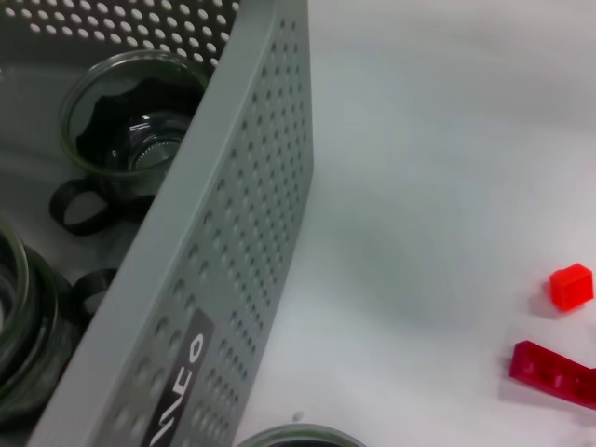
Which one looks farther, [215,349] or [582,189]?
[582,189]

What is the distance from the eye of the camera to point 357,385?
252 mm

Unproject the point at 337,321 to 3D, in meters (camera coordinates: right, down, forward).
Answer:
(0.021, 0.044, 0.266)

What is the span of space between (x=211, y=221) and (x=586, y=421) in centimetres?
18.7

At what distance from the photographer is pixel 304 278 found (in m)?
0.28

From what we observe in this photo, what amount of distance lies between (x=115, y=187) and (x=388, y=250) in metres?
0.13

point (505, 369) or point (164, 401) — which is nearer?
point (164, 401)

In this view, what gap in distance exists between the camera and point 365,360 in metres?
0.26

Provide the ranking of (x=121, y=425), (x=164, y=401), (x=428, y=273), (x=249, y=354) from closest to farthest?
1. (x=121, y=425)
2. (x=164, y=401)
3. (x=249, y=354)
4. (x=428, y=273)

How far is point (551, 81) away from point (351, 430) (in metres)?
0.22

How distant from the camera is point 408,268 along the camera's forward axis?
0.903 feet

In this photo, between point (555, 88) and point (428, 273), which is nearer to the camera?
point (428, 273)

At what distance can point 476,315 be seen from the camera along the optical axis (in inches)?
10.32

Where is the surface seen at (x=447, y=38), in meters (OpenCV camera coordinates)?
(0.092, -0.112, 0.338)

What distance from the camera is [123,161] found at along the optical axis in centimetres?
30.3

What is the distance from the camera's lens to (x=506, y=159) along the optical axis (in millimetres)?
298

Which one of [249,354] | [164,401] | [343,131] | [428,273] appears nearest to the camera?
[164,401]

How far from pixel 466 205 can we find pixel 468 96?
0.229ft

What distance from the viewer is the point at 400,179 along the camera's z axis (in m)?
0.30

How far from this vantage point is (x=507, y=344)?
0.26 m

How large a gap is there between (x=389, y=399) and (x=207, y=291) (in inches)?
4.87

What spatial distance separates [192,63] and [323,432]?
184 mm

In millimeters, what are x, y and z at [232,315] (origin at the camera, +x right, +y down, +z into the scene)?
(-20, 30, 191)
